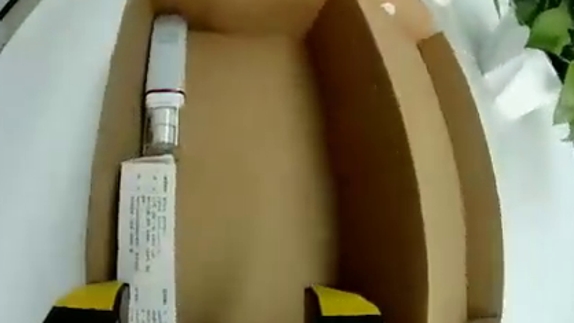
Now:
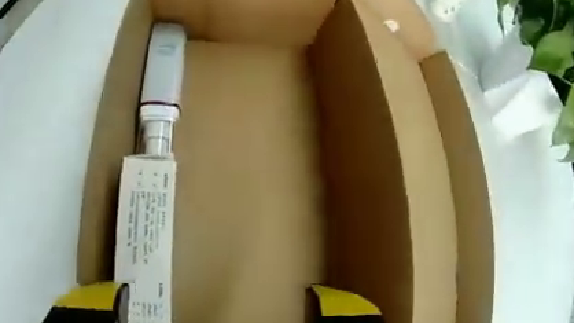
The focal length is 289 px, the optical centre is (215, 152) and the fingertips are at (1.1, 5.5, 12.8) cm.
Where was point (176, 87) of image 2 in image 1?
[180, 74]
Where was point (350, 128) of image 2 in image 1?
[355, 111]
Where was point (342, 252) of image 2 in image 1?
[351, 242]
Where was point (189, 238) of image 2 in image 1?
[193, 236]
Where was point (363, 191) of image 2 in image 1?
[371, 177]
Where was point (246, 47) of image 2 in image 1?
[247, 35]
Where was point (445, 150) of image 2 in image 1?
[449, 133]
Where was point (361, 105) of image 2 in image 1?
[365, 87]
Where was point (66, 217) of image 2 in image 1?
[71, 216]
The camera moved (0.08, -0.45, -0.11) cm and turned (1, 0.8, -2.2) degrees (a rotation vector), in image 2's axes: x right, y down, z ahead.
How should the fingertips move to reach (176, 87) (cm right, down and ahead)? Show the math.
In image 1: (180, 74)
Lens distortion: small
Without the rotation = (180, 74) rotated by (-1, -0.8, 2.2) degrees = (179, 78)
Parallax in y = 78 - 87 = -9 px, too small to triangulate
Estimated depth: about 20.1 cm
Right of the camera = (x - centre x) * depth / focal length = (176 - 215) * 20.1 / 289 = -2.7 cm
Down from the camera = (y - centre y) * depth / focal length = (87 - 152) * 20.1 / 289 = -4.5 cm
Offset = (right, down, depth) - fingertips = (-2.7, -4.5, 20.1) - (1.1, 5.5, 12.8) = (-3.8, -10.0, 7.3) cm
Between the fingers? no
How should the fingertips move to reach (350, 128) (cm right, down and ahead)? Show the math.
In image 1: (355, 111)
Lens distortion: too large to triangulate
Estimated depth: about 18.0 cm
Right of the camera: about 9.1 cm
Down from the camera: about -1.6 cm
Offset = (right, down, depth) - fingertips = (9.1, -1.6, 18.0) - (1.1, 5.5, 12.8) = (8.0, -7.1, 5.2) cm
Between the fingers? no
